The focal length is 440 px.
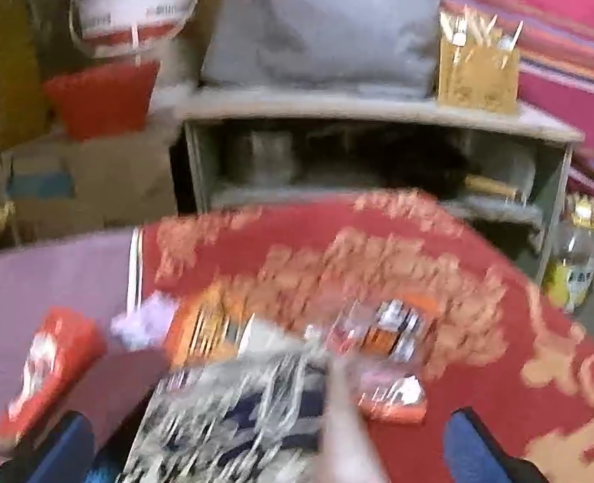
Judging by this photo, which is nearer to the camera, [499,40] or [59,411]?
[59,411]

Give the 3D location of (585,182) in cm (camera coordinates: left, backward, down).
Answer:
(-89.0, -114.9, -20.5)

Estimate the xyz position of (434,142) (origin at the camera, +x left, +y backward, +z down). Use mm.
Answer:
(-320, -981, -236)

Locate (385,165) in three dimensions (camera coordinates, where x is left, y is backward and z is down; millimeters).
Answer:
(-189, -929, -164)

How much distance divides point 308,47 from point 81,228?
0.54 m

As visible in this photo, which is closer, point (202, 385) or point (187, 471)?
point (187, 471)

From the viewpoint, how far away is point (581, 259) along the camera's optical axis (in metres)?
1.03

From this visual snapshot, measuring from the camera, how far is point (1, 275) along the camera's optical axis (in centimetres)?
37.4

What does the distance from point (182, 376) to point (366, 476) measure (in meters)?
0.10

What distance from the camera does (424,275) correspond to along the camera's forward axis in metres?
0.37

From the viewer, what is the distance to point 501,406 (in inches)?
9.64

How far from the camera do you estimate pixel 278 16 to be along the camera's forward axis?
2.579ft

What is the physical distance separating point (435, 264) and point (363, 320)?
0.523 feet

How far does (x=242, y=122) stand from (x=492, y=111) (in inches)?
19.72

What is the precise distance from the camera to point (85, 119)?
28.15 inches

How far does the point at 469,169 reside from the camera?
2.723 ft

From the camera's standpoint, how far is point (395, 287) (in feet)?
1.19

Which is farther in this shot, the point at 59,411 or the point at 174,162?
the point at 174,162

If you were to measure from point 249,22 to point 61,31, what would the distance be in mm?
472

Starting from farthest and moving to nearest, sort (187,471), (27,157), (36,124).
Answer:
(36,124) > (27,157) > (187,471)

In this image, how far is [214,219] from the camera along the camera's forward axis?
1.485ft

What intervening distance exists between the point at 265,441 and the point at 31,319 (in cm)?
28.0

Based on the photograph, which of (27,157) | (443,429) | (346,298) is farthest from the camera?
(27,157)
